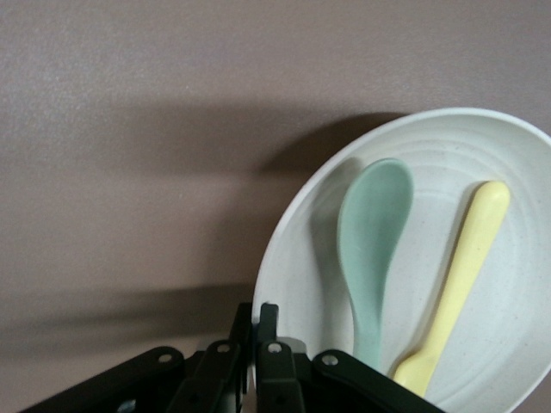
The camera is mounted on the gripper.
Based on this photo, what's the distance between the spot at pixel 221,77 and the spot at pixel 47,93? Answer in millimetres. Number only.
66
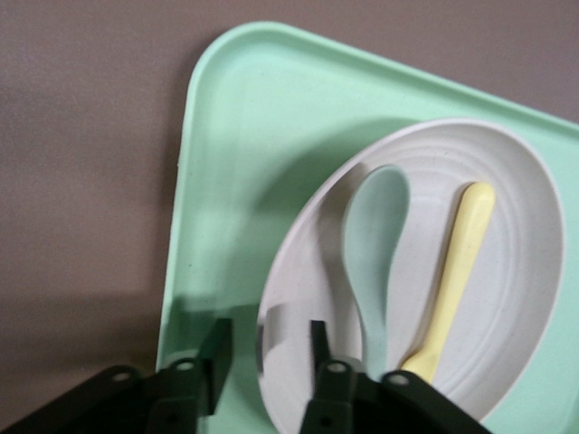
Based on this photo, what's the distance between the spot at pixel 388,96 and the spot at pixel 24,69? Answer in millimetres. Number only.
150
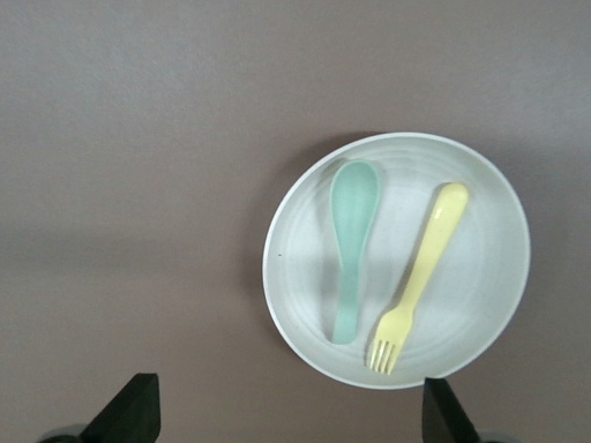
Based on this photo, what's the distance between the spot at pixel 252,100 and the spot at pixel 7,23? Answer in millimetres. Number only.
163
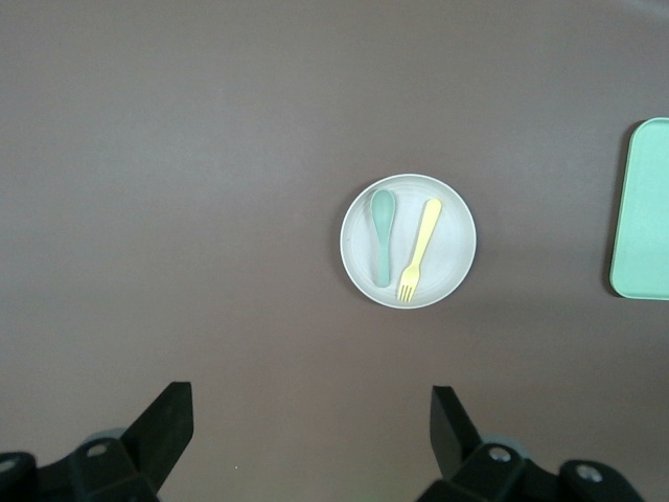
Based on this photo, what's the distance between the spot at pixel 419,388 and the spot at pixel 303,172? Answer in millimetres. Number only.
386
